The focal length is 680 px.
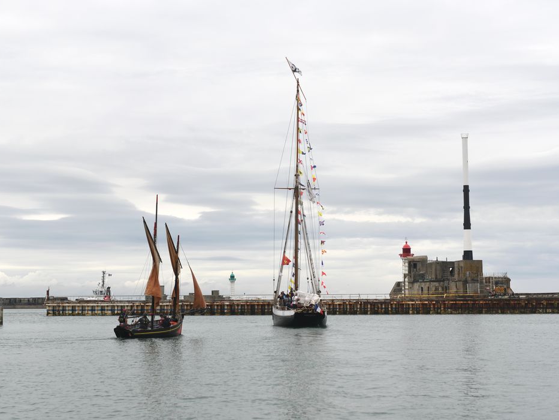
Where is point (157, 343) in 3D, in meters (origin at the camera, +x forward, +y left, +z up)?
(79.63, 14.30, -15.61)

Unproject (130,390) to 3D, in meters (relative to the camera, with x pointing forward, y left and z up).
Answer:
(45.26, 9.89, -12.03)

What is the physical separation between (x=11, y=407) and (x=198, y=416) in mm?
11745

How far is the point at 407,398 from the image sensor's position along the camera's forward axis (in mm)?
42240

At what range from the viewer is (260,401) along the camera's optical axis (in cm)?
4142

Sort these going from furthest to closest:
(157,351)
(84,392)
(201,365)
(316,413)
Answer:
(157,351) → (201,365) → (84,392) → (316,413)

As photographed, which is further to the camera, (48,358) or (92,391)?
(48,358)

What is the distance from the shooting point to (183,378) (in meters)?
50.4

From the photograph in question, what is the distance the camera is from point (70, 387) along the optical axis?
46.8 metres

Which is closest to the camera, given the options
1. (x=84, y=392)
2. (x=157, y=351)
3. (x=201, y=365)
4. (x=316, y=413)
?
(x=316, y=413)

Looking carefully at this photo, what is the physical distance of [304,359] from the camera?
6149 centimetres

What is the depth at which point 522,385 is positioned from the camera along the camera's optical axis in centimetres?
4771

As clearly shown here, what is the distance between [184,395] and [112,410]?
590cm

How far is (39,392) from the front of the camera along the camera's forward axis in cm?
4528

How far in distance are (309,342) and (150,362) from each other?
76.0 feet

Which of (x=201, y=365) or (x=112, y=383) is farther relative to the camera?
(x=201, y=365)

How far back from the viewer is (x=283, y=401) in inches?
1622

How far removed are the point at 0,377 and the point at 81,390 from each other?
1147 centimetres

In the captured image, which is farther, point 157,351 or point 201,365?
point 157,351

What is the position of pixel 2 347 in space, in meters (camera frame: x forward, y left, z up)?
(77.87, 31.86, -15.81)

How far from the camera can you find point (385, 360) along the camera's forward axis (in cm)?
6209

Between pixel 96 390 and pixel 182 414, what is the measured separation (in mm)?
10897

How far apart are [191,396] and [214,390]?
253 centimetres
